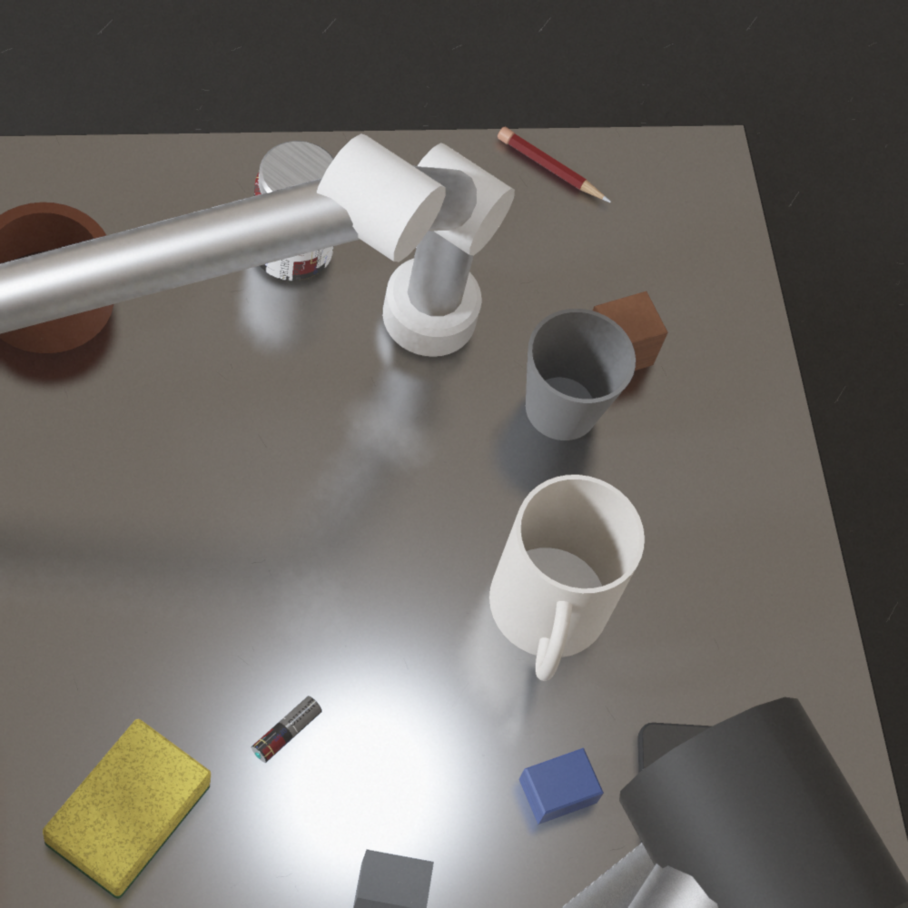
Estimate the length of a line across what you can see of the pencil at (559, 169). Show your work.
Actual size ≈ 10.0 cm
Endpoints: (500, 131), (609, 202)
Size in pixels = sqrt((609 - 500)^2 + (202 - 131)^2) = 130 px
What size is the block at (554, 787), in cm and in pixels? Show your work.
Actual size ≈ 4.6 cm
Endpoints: (526, 798), (594, 773)
Size in pixels = sqrt((594 - 526)^2 + (798 - 773)^2) = 72 px
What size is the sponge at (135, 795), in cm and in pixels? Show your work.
Actual size ≈ 9.4 cm
Endpoints: (77, 868), (176, 745)
Size in pixels = sqrt((176 - 77)^2 + (868 - 745)^2) = 158 px
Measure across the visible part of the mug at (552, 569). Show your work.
Actual size ≈ 7.9 cm
Endpoints: (506, 545), (616, 603)
Size in pixels = sqrt((616 - 506)^2 + (603 - 545)^2) = 124 px
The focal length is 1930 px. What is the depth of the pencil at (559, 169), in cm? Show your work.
Distance = focal length * actual size / size in pixels = 1930 * 10.0 / 130 = 148.5 cm
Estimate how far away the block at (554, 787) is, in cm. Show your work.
Distance = focal length * actual size / size in pixels = 1930 * 4.6 / 72 = 123.3 cm
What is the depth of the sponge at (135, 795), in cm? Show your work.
Distance = focal length * actual size / size in pixels = 1930 * 9.4 / 158 = 114.8 cm
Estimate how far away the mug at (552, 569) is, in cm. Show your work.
Distance = focal length * actual size / size in pixels = 1930 * 7.9 / 124 = 123.0 cm
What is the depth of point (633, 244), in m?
1.452
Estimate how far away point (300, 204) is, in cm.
109.9
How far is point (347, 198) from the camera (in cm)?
109.1
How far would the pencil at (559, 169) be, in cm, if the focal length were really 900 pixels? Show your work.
Distance = focal length * actual size / size in pixels = 900 * 10.0 / 130 = 69.2 cm
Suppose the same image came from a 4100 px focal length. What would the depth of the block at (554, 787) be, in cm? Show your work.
Distance = focal length * actual size / size in pixels = 4100 * 4.6 / 72 = 261.9 cm
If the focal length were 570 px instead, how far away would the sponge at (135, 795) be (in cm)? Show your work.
Distance = focal length * actual size / size in pixels = 570 * 9.4 / 158 = 33.9 cm
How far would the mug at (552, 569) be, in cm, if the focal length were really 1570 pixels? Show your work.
Distance = focal length * actual size / size in pixels = 1570 * 7.9 / 124 = 100.0 cm
